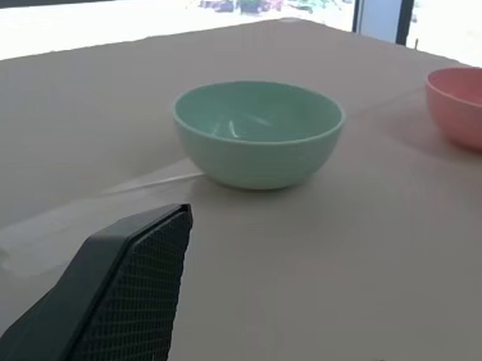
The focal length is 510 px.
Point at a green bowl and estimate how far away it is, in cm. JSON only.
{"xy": [259, 131], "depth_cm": 46.3}
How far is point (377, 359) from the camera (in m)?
0.254
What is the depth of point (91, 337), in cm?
6.2
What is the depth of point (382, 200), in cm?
40.0
